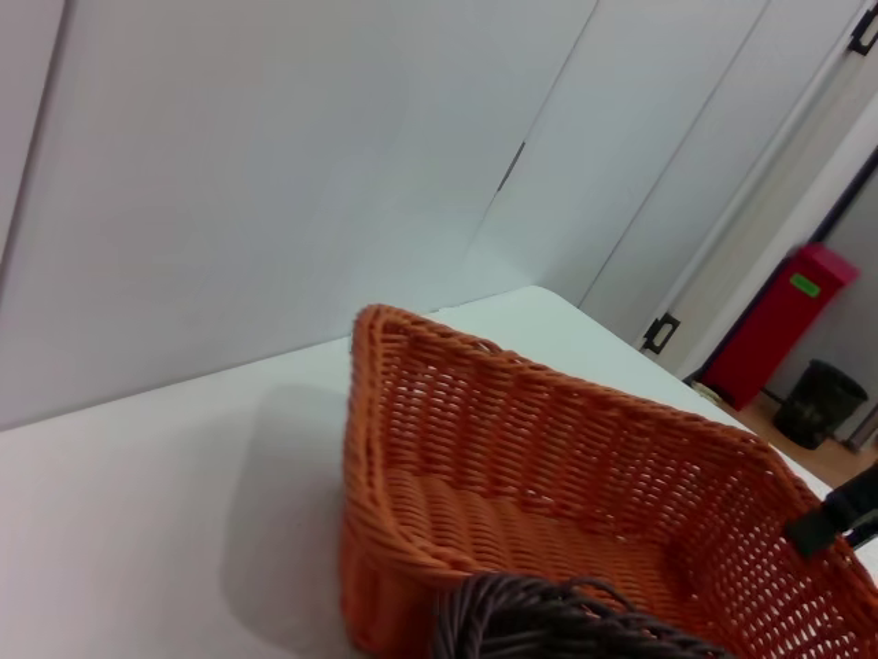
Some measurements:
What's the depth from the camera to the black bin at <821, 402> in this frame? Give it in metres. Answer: About 3.09 metres
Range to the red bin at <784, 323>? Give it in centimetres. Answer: About 299 centimetres
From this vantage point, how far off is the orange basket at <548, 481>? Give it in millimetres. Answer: About 545 millimetres
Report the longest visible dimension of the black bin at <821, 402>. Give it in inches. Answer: About 12 inches
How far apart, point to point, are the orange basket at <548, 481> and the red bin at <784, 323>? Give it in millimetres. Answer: About 2713 millimetres
